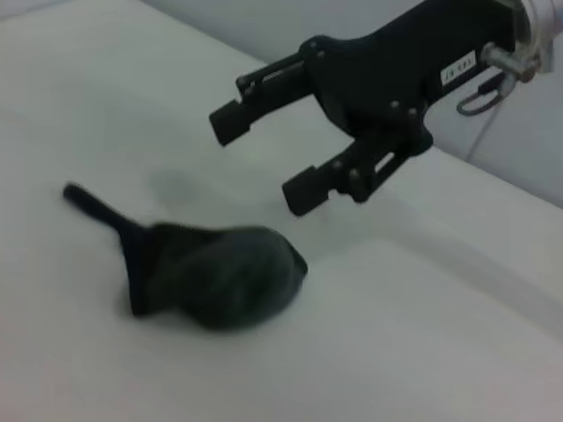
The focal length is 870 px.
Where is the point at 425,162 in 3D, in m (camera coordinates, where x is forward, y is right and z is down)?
(0.834, 0.133, -0.046)

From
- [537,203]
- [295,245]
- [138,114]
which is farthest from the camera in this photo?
[537,203]

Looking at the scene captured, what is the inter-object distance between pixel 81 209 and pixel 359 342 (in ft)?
0.605

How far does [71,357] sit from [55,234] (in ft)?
0.331

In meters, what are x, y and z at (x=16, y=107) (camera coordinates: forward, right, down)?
(0.597, -0.184, -0.072)

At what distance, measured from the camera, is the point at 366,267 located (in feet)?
2.012

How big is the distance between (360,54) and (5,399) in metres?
0.259

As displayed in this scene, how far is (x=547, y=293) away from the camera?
0.701 m

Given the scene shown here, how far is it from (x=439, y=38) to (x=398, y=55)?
0.94 inches

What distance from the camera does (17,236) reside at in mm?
475

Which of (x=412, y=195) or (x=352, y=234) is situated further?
(x=412, y=195)

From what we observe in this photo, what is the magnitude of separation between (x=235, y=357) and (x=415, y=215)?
296 mm

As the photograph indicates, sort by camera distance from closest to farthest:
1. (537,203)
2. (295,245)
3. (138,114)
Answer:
(295,245) < (138,114) < (537,203)

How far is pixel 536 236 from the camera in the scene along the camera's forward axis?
2.579 feet

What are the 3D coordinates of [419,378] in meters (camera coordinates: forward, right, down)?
(0.528, 0.080, 0.097)

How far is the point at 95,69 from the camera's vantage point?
2.317 ft

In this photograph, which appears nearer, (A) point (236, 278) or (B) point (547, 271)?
(A) point (236, 278)

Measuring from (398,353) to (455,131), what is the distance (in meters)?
0.395

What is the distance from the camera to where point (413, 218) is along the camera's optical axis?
715mm

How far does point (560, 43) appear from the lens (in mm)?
818

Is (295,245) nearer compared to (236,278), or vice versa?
(236,278)

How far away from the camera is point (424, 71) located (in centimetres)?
47.8

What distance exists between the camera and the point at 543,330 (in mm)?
643
